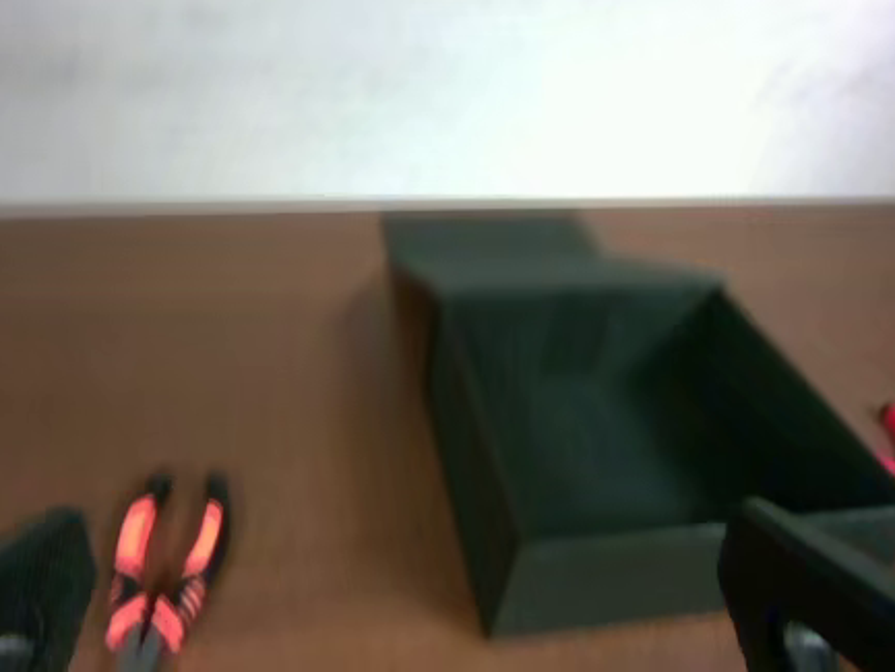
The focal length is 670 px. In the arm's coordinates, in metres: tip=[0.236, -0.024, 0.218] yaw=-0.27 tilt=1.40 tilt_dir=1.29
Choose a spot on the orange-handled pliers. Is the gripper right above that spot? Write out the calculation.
Orange-handled pliers: pixel (153, 617)
Where the gripper would land: below the picture
Gap right in the picture ≈ -0.095 m
Gap up in the picture ≈ 0.101 m
Picture right, in the arm's axes = (cos(yaw), sin(yaw)) = (cos(-0.27), sin(-0.27)) = (0.964, -0.267)
Picture up, in the arm's axes = (-sin(yaw), cos(yaw)) = (0.267, 0.964)
Move = gap right × picture right + gap up × picture up = -0.095 × (0.964, -0.267) + 0.101 × (0.267, 0.964) = (-0.065, 0.123) m
New position = tip + move = (0.236, -0.024) + (-0.065, 0.123) = (0.171, 0.099) m
Distance to move = √((-0.065)² + 0.123²) = 0.139 m
Lined up (within 0.02 m)? 0.139 ≥ 0.02, so no
